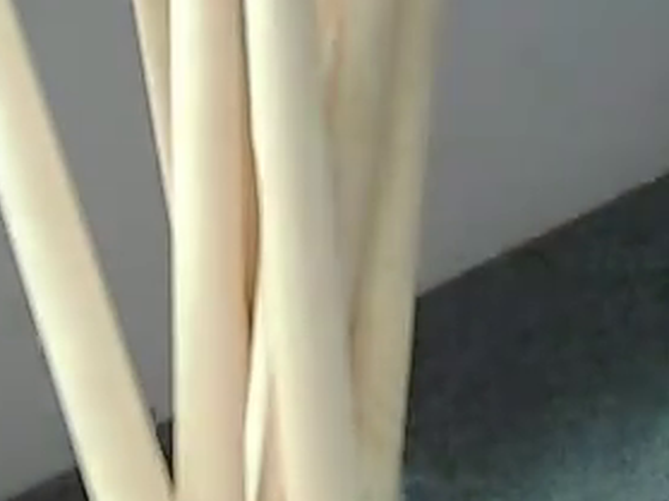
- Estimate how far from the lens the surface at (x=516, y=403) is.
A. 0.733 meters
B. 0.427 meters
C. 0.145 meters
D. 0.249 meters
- B
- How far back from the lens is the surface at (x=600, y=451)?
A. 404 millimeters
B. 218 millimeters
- A
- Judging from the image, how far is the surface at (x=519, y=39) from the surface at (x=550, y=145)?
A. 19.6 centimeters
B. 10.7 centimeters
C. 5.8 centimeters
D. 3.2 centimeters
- C
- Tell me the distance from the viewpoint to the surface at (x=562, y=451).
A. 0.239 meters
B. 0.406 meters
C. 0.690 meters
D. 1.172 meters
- B
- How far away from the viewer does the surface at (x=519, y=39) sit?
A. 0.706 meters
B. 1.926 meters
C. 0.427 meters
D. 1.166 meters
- C
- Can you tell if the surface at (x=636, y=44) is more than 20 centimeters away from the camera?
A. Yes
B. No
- A
